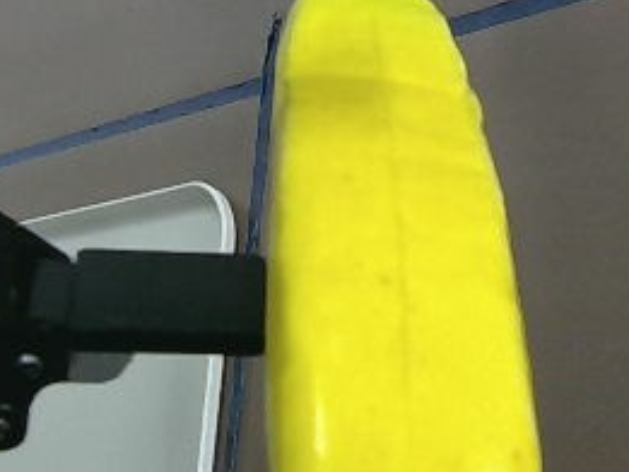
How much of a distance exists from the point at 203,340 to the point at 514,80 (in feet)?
0.919

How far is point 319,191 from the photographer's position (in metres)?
0.142

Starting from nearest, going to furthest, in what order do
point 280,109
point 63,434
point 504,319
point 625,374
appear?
point 504,319, point 280,109, point 625,374, point 63,434

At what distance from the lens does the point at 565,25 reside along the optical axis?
457 mm

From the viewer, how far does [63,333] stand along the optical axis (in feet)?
0.742

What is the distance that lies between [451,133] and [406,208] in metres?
0.015

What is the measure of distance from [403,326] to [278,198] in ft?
0.089

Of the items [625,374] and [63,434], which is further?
[63,434]

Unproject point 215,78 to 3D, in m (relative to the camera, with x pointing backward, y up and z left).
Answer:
(-0.624, 0.089, 0.056)

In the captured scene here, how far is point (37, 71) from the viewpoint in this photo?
30.66 inches

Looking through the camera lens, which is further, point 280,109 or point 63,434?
point 63,434

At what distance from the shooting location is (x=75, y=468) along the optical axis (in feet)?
2.073

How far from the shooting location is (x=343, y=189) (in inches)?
5.58

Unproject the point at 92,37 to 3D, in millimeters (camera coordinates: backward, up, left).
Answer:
(-733, 133, 149)

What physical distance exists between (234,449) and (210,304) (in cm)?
33.1

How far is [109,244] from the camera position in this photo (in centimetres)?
65.9

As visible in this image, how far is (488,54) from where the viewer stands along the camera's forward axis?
0.483 meters

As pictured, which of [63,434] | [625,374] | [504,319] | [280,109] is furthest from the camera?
[63,434]

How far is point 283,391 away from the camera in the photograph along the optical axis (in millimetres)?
129

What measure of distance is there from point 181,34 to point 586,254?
12.59 inches

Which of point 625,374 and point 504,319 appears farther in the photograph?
point 625,374

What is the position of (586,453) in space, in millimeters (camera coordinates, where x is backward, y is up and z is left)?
(-412, -77, -97)

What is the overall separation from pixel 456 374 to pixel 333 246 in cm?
2.2
